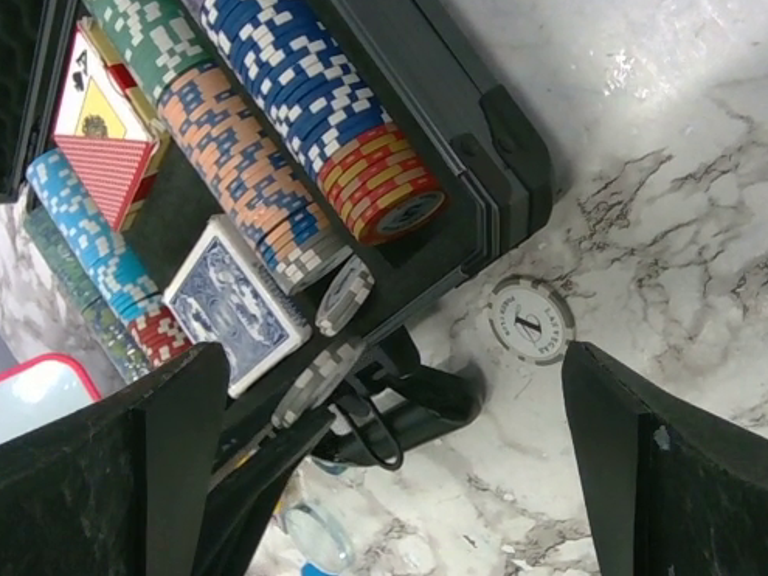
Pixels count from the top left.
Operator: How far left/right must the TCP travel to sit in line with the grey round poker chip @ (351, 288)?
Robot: Left 2.0 centimeters.
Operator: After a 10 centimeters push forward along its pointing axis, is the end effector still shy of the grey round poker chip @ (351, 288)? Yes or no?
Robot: No.
